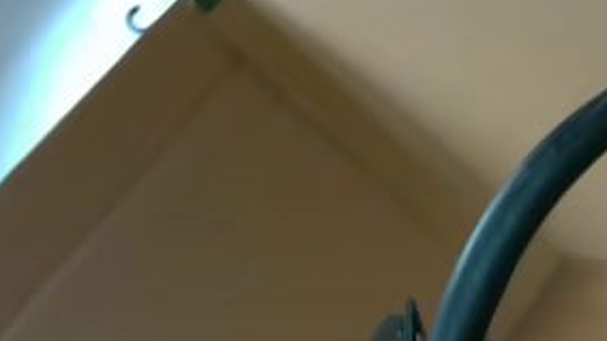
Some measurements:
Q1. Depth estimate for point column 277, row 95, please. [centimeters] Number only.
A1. 109.0

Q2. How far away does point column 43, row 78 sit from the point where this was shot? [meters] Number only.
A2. 2.367

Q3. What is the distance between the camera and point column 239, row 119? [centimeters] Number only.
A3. 108.5

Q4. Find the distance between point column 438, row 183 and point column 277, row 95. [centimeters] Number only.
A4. 28.7

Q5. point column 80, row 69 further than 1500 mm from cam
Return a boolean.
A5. true

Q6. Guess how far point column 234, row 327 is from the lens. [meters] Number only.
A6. 1.077

